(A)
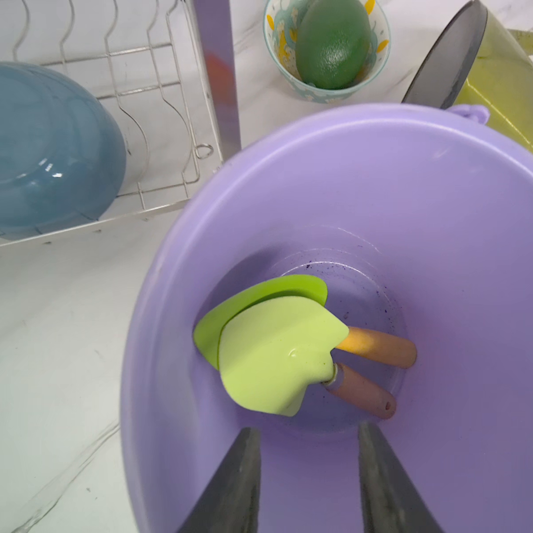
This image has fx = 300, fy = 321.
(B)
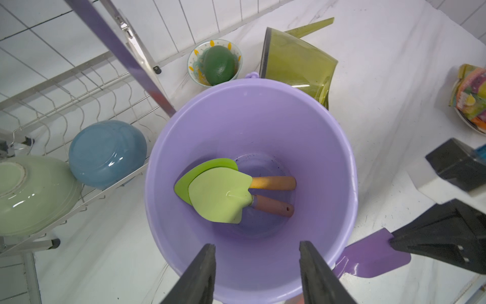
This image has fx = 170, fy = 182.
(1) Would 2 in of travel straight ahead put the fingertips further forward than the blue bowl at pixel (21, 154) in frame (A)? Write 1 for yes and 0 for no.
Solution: 0
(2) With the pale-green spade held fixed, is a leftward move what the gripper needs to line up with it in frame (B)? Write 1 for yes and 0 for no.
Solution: 1
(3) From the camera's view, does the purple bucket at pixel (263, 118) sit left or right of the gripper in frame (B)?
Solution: right
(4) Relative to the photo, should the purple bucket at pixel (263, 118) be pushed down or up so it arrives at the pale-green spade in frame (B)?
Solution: down
